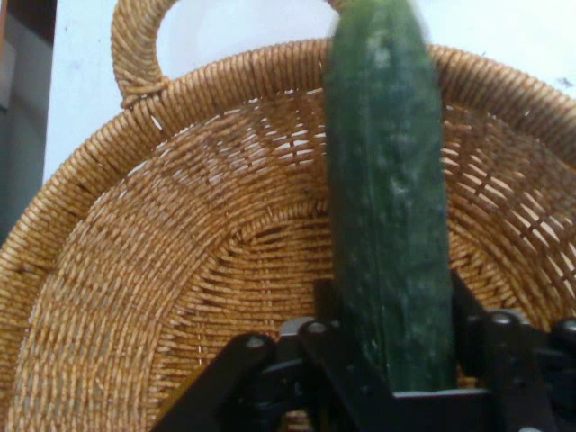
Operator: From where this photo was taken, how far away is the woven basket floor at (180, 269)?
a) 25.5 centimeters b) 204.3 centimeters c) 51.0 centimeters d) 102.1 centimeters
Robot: a)
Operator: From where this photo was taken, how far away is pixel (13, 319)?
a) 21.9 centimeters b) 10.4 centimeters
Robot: a)
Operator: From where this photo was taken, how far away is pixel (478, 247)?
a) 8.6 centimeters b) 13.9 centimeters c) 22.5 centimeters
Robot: c)
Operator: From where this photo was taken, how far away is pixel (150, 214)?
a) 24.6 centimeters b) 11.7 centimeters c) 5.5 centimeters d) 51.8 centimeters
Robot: a)
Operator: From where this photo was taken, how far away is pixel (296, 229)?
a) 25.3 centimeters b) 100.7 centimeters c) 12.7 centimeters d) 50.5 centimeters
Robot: a)
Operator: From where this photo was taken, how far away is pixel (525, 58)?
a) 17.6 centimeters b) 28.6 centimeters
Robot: b)
